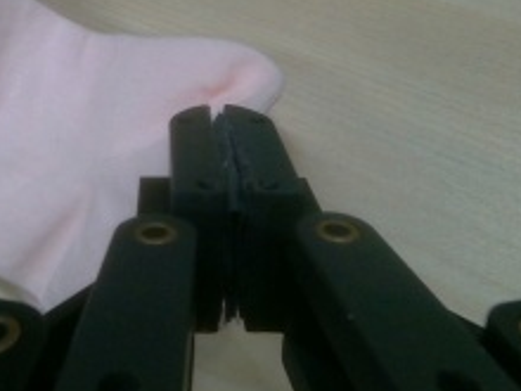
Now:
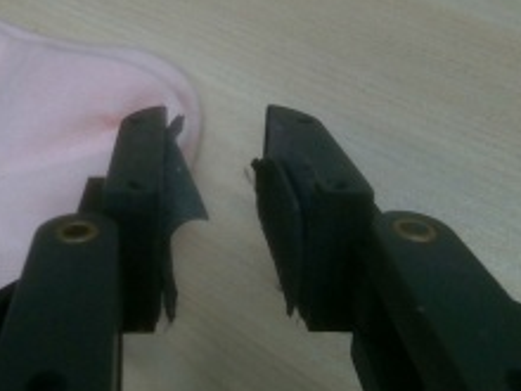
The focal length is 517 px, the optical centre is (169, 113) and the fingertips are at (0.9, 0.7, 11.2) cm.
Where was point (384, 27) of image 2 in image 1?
[441, 39]
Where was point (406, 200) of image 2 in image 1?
[467, 195]
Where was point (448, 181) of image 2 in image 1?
[508, 176]
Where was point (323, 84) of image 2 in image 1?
[386, 94]
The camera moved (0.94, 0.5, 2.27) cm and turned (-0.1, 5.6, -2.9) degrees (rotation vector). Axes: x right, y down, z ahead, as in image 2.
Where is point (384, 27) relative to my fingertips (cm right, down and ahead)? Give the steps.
Match in image 1: (441, 39)
Lens distortion: small
Corrected for the turn = (441, 39) rotated by (0.1, -5.6, 2.9) degrees = (383, 53)
Shift in y = 53 - 27 = 26 px
Pixels from centre = 53 - 113 = -60 px
Depth = (focal length * move down - pixels from centre * move ahead) / shift = (517 * 0.5 - (-60) * 2.27) / 26 = (258.5 - (-136.2)) / 26 = 394.7 / 26 = 15.2 cm
Right of the camera = (x - centre x) * depth / focal length = (384 - 169) * 15.2 / 517 = 6.3 cm
Down from the camera = (y - centre y) * depth / focal length = (27 - 113) * 15.2 / 517 = -2.5 cm
Offset = (right, down, depth) - fingertips = (6.3, -2.5, 15.2) - (0.9, 0.7, 11.2) = (5.4, -3.2, 4.0) cm
If I closed now, would that point be between the fingertips? no
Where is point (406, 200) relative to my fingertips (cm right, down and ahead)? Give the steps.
Match in image 1: (467, 195)
Lens distortion: small
Corrected for the turn = (467, 195) rotated by (0.1, -5.6, 2.9) degrees = (399, 203)
Shift in x = 399 - 406 = -7 px, too small to triangulate
Depth by eye: about 12.9 cm
Right of the camera = (x - centre x) * depth / focal length = (406 - 169) * 12.9 / 517 = 5.9 cm
Down from the camera = (y - centre y) * depth / focal length = (200 - 113) * 12.9 / 517 = 2.2 cm
Offset = (right, down, depth) - fingertips = (5.9, 2.2, 12.9) - (0.9, 0.7, 11.2) = (5.0, 1.5, 1.7) cm
If I closed now, would that point be between the fingertips? no
